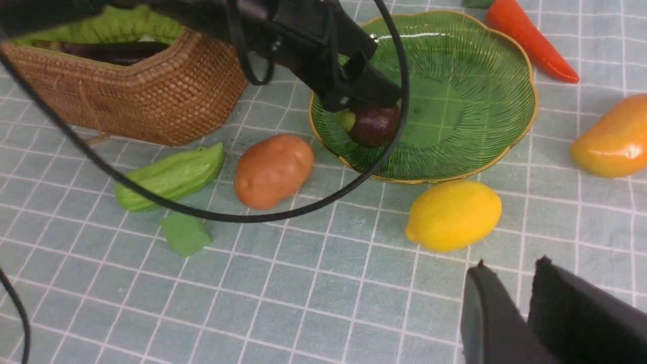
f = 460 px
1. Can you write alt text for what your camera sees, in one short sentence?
A black robot gripper handles a piece of produce at a table with a grid pattern.
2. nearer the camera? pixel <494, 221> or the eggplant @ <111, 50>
Pixel <494, 221>
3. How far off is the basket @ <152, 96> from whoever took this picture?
0.487m
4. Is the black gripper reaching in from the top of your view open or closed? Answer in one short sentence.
It looks partly closed, with its fingers around an item.
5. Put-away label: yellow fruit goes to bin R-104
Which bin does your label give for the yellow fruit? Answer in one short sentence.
The yellow fruit goes to bin R-104.
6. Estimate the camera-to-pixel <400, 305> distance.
0.435m
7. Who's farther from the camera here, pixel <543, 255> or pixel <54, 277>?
Pixel <54, 277>
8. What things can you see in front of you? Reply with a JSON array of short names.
["brown wicker basket", "green dish with a gold rim", "dark purple round item", "yellow lemon-like fruit", "orange-yellow fruit", "long red vegetable", "reddish-brown oval item", "long green vegetable", "small green piece", "black gripper", "black cable"]
